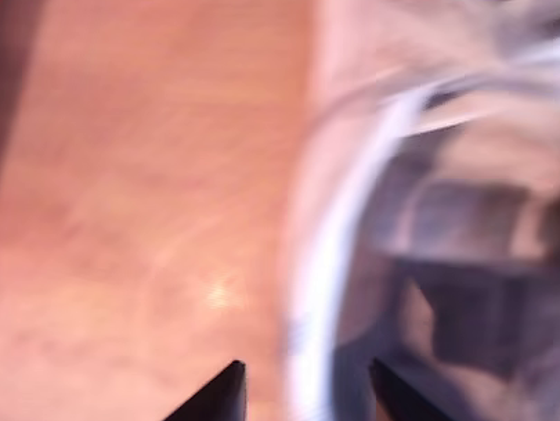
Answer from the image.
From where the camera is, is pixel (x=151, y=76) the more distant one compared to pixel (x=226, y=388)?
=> Yes
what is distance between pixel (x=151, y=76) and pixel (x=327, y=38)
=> Approx. 0.069 metres
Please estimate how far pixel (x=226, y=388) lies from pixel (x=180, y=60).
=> Approx. 0.158 metres
